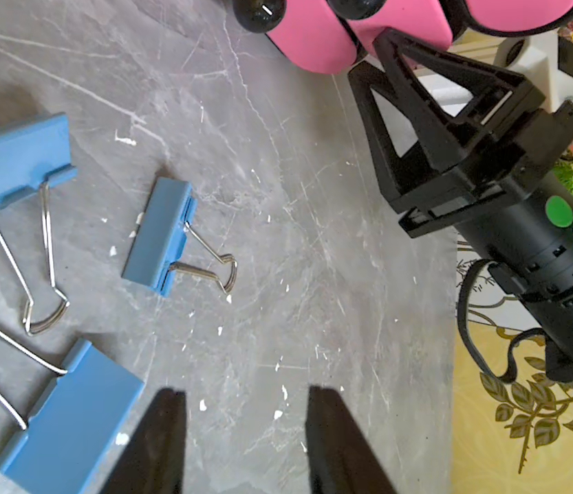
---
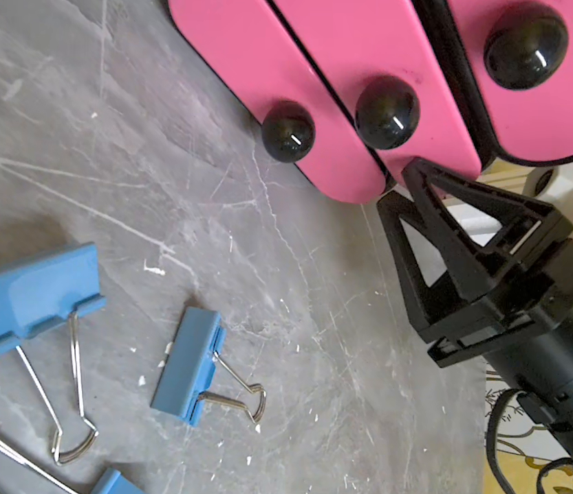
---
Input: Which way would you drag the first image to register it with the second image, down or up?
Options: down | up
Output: down
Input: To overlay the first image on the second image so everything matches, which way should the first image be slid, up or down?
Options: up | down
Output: down
